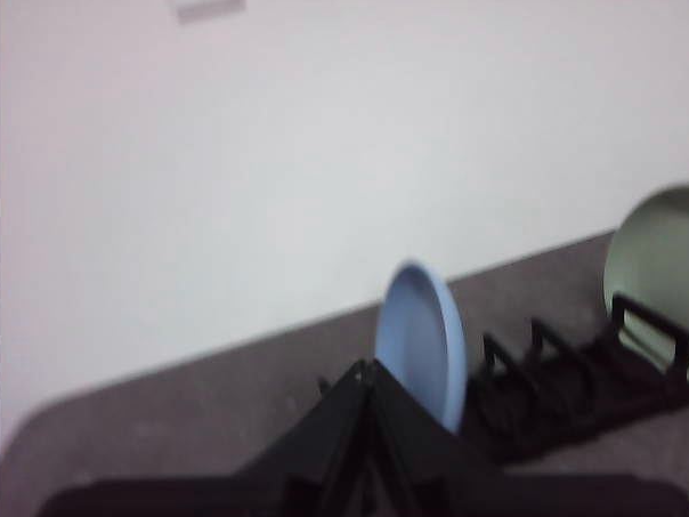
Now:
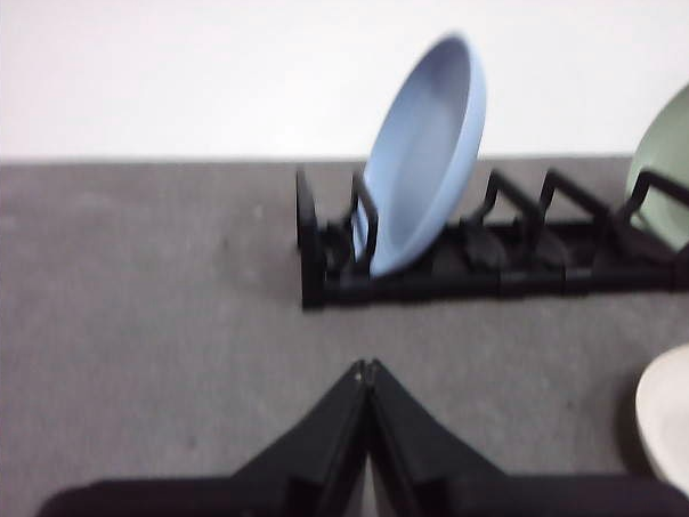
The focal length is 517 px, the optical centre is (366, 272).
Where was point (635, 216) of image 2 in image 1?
[622, 332]
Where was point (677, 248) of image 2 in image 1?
[664, 366]
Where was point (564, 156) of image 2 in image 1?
[547, 251]
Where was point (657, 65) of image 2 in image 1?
[608, 152]
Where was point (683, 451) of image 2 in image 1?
out of view
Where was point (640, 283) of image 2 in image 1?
[640, 413]
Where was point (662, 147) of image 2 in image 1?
[628, 265]
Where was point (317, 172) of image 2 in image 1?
[333, 332]
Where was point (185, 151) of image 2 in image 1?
[213, 342]
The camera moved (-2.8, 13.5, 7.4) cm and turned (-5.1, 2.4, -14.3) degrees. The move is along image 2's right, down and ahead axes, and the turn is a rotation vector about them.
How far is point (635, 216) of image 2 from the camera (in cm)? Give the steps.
Match in image 1: (622, 332)
Lens distortion: small
With the camera's turn undone = (622, 332) rotated by (5.1, -2.4, 14.3) degrees = (577, 342)
Disparity in y = 342 − 216 = 126 px
Pixels from centre = 342 − 272 = 70 px
Depth = (focal length × move down − pixels from centre × move ahead) ÷ disparity = (517 × 13.5 − 70 × 7.4) ÷ 126 = (6979.5 − 518) ÷ 126 = 6461.5 ÷ 126 = 51.3 cm
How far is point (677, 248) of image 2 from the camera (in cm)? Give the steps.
Match in image 1: (664, 366)
Lens distortion: small
With the camera's turn undone = (664, 366) rotated by (5.1, -2.4, 14.3) degrees = (606, 383)
Disparity in y = 383 − 248 = 135 px
Pixels from centre = 383 − 272 = 111 px
Depth = (focal length × move down − pixels from centre × move ahead) ÷ disparity = (517 × 13.5 − 111 × 7.4) ÷ 135 = (6979.5 − 821.4) ÷ 135 = 6158.1 ÷ 135 = 45.6 cm
